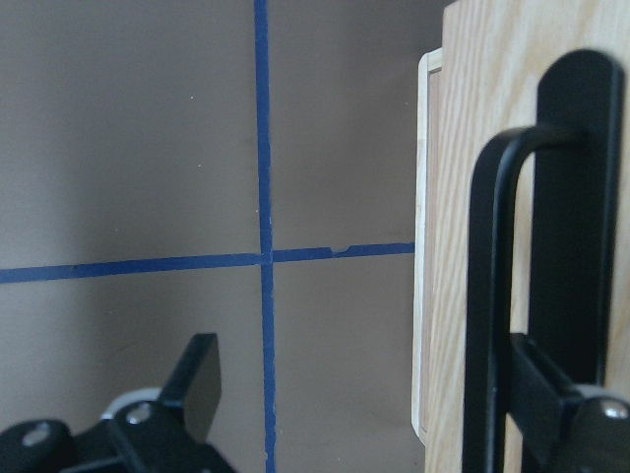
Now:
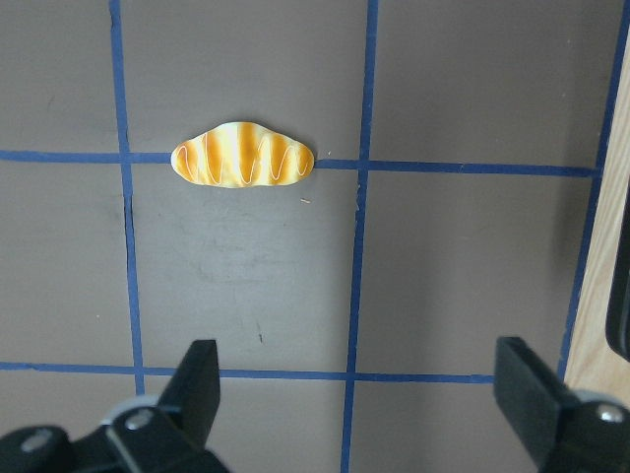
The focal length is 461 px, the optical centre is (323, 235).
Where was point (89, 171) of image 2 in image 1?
out of view
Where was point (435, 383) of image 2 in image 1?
out of view
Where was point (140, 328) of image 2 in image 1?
out of view
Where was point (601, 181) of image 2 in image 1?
[272, 268]
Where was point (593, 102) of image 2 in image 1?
[240, 172]
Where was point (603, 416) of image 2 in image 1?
on the gripper
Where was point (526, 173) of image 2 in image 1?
[168, 268]
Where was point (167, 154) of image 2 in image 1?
out of view
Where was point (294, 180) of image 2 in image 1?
out of view
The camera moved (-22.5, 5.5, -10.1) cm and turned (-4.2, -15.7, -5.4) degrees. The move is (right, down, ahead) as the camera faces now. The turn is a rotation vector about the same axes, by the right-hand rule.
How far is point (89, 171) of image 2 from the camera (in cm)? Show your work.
In image 1: out of view, so can't triangulate
Depth by eye ~ 46.3 cm
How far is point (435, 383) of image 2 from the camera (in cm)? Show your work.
In image 1: out of view, so can't triangulate
Depth by eye ~ 52.8 cm
